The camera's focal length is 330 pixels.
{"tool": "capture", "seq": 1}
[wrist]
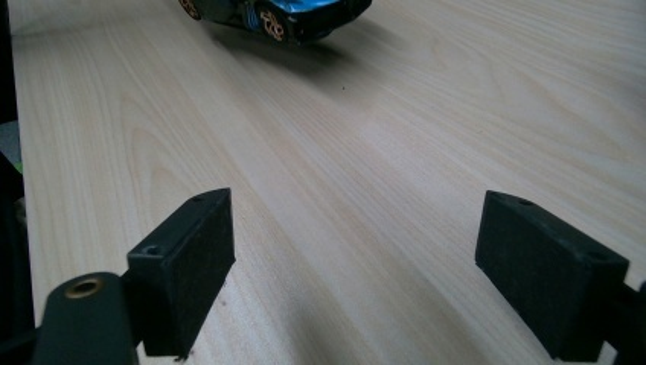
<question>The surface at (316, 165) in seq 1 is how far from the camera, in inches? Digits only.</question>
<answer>6.4</answer>
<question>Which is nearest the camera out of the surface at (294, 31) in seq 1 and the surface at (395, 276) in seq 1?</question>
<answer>surface at (395, 276) in seq 1</answer>
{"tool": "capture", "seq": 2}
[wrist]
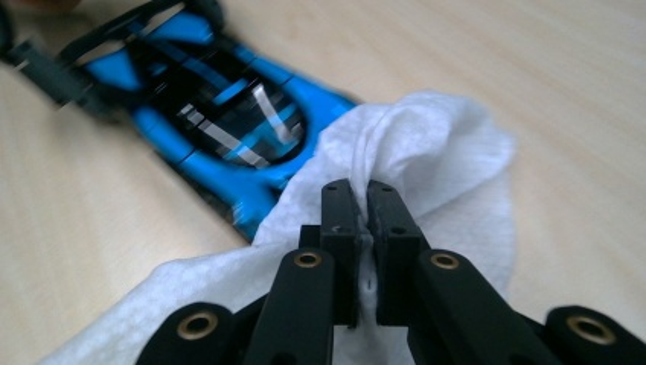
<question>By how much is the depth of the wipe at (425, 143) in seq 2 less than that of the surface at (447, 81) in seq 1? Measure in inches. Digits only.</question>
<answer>3.0</answer>
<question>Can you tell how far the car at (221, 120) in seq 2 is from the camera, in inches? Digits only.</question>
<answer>5.2</answer>
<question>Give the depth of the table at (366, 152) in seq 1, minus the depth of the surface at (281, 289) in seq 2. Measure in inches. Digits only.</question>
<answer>4.0</answer>
